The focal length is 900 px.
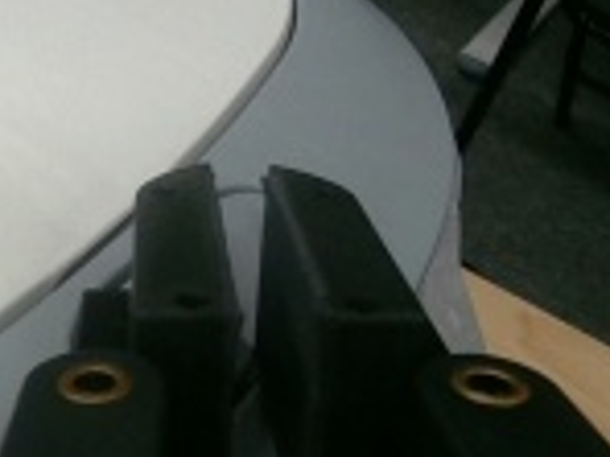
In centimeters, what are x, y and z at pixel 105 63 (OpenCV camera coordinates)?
(-3.3, -2.7, 14.3)

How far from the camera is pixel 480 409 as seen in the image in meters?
0.071

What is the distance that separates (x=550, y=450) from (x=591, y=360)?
39.8cm

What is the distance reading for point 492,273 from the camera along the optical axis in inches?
51.88

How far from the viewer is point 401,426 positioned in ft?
0.253

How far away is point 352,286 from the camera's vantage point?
0.080 metres

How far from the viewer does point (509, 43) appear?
3.757ft

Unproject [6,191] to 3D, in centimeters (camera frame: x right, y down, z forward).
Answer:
(-3.9, -0.5, 11.1)

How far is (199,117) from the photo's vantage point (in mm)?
137

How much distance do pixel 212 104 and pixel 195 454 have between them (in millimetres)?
74

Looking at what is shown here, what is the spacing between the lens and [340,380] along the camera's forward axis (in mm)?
76

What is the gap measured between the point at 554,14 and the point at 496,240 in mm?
634

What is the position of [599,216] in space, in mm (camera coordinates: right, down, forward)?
(429, -20, 1430)

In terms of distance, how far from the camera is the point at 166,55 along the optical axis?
0.148m

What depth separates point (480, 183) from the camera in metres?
1.436
